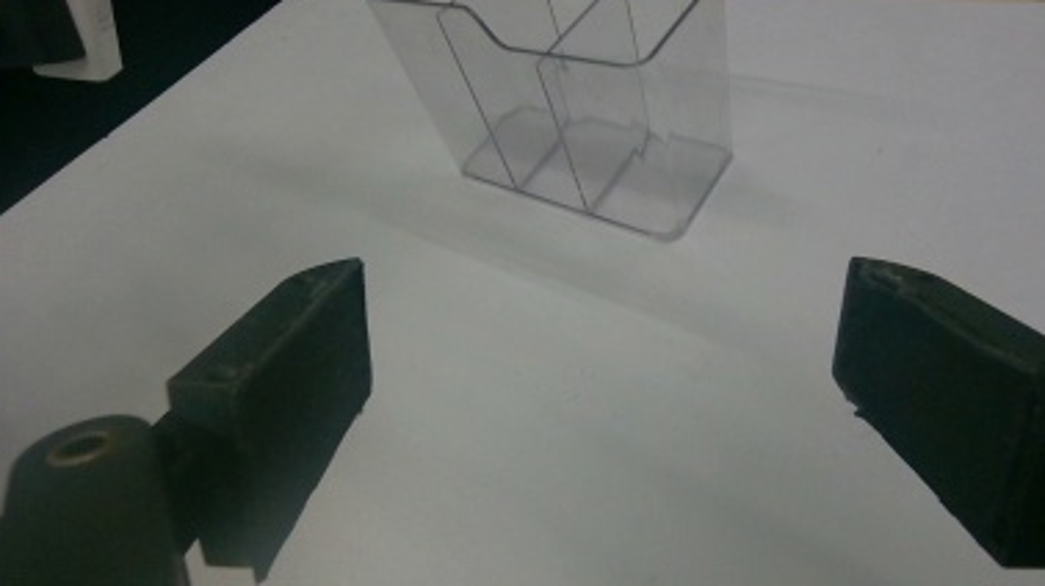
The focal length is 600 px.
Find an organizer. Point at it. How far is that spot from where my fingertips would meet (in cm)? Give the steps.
Where the fingertips would meet: at (593, 288), depth ≈ 11.2 cm
Organizer: at (562, 45), depth ≈ 21.2 cm
Ahead = object depth - fingertip depth = 21.2 - 11.2 = 10.0 cm
Right of the fingertips ≈ -0.3 cm
Down from the fingertips ≈ -8.0 cm
Total distance = √(ahead² + right² + down²) = √(10.0² + (-0.3)² + (-8.0)²) = 12.8 cm
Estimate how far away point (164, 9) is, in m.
0.923
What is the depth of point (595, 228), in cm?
26.2
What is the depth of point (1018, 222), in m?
0.208
